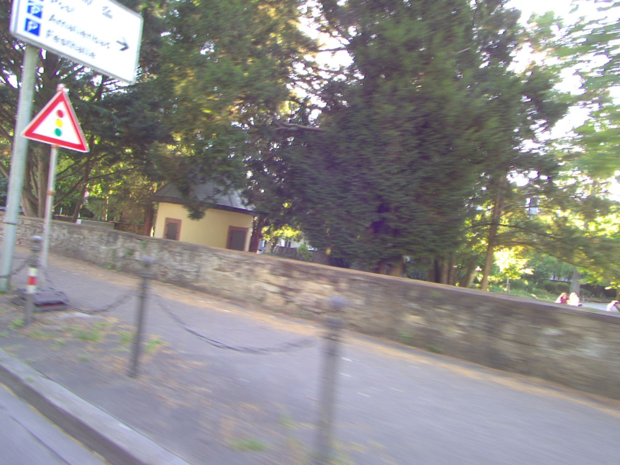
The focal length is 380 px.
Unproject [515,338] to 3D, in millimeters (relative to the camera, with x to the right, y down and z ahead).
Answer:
(2512, 1250, 4655)

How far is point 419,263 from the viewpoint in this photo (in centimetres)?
914

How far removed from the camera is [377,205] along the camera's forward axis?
8391mm

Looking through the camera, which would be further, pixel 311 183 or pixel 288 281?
pixel 311 183

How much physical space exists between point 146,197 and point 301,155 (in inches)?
623

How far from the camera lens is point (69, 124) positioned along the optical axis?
5.40 meters

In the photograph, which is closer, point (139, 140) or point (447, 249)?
point (447, 249)

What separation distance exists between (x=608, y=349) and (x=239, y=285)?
538 cm

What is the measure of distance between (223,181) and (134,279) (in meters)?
2.86

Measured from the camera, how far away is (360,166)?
28.0ft

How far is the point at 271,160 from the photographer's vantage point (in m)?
11.3

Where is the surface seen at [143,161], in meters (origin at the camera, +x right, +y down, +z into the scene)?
(-6.41, -2.64, 14.69)

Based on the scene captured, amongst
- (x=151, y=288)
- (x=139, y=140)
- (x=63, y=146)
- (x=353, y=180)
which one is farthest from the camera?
(x=139, y=140)

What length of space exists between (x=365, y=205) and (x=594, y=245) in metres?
10.6

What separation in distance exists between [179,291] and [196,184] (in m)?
3.86

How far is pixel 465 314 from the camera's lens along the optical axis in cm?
496

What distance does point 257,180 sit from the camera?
444 inches

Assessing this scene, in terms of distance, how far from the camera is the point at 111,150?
512 inches

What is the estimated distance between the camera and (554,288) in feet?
175

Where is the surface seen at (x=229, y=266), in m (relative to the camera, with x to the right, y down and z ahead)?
(-1.51, 0.62, 7.19)

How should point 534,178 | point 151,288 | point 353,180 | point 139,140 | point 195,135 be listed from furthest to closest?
point 139,140, point 534,178, point 195,135, point 353,180, point 151,288

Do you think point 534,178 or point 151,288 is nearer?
point 151,288

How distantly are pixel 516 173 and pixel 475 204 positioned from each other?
2607 millimetres
